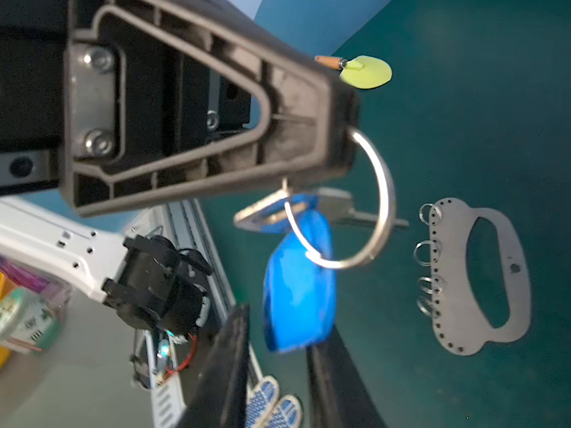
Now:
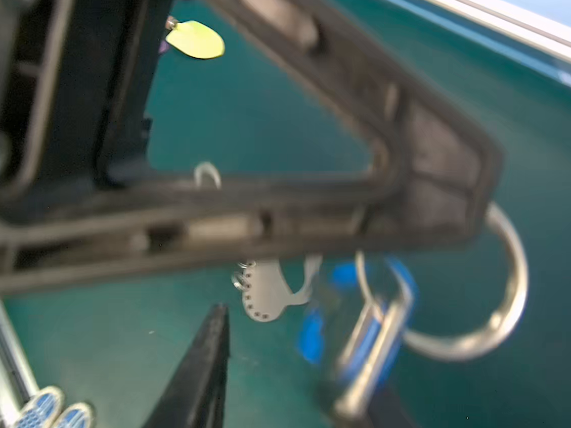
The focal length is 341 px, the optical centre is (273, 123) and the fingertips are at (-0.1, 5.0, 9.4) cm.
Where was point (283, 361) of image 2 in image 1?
[488, 402]
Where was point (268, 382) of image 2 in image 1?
[470, 422]
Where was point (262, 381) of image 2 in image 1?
[463, 420]
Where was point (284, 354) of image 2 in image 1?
[490, 395]
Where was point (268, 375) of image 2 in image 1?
[470, 414]
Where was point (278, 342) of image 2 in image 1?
[480, 381]
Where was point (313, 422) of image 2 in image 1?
out of view
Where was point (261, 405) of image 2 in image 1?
out of view
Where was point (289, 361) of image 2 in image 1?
[494, 403]
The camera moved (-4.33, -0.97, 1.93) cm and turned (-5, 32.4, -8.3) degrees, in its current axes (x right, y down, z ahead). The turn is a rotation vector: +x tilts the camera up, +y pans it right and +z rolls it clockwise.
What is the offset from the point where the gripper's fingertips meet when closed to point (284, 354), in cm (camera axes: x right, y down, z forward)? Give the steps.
Match in image 1: (490, 395)
Lens distortion: small
Corrected for the turn = (490, 395) rotated by (5, -32.4, 8.3) degrees = (238, 329)
Parallax in x = 238 - 284 = -46 px
Pixels from centre = 238 - 273 = -35 px
Depth = (focal length * move right - pixels from centre * move ahead) / parallax = (341 * (-4.33) - (-35) * 1.93) / (-46) = (-1476.53 - (-67.55)) / (-46) = -1408.98 / (-46) = 30.6 cm
Right of the camera: about 1.0 cm
Down from the camera: about 19.5 cm
Offset = (right, down, depth) - fingertips = (1.0, 19.5, 30.6) - (-0.1, 5.0, 9.4) = (1.1, 14.5, 21.2) cm
Between the fingers? no
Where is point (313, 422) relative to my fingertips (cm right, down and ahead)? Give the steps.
Match in image 1: out of view, so can't triangulate
Depth: about 28.7 cm
Right of the camera: about 3.3 cm
Down from the camera: about 23.7 cm
Offset = (right, down, depth) - fingertips = (3.3, 23.7, 28.7) - (-0.1, 5.0, 9.4) = (3.4, 18.7, 19.3) cm
Between the fingers? no
